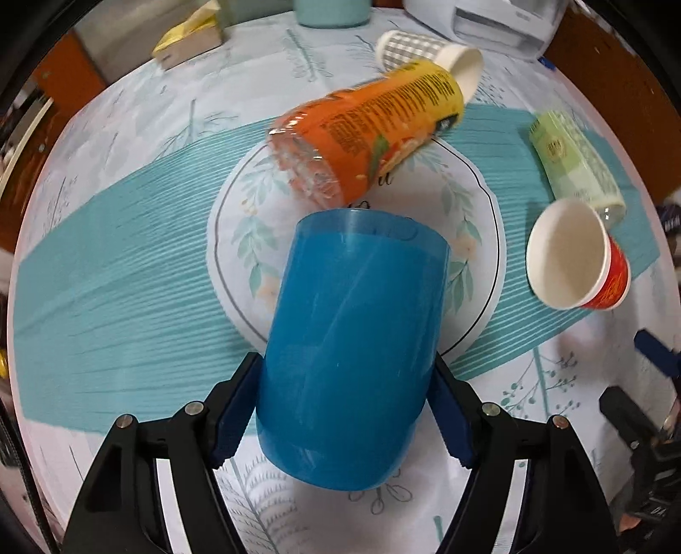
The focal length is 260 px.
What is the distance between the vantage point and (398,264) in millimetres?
84

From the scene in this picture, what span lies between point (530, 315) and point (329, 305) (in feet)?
0.478

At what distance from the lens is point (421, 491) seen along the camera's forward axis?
117 millimetres

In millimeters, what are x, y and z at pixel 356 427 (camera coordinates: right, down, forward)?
(6, 45, 77)

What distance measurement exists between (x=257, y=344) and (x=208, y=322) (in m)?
0.034

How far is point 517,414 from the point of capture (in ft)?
0.418

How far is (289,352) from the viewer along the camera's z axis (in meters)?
0.087

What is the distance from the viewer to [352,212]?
88 millimetres

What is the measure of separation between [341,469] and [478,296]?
0.407 feet

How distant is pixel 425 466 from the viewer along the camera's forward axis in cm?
12.2

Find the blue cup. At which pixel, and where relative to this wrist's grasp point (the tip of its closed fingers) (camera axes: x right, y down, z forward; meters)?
(353, 345), offset (0.005, -0.017, -0.050)

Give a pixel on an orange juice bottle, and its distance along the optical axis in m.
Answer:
[370,136], 0.110 m

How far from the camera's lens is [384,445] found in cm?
8.0

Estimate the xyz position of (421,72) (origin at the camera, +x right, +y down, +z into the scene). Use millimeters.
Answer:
(52, -137, 117)

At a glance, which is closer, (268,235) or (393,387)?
(393,387)

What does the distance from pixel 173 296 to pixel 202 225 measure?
5.1cm

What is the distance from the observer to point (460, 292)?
146 mm

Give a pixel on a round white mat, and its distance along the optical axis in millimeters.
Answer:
(476, 238), 154 millimeters

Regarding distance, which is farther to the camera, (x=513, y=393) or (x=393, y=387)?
(x=513, y=393)

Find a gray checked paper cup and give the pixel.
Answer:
(425, 56)

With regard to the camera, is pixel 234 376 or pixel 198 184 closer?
pixel 234 376
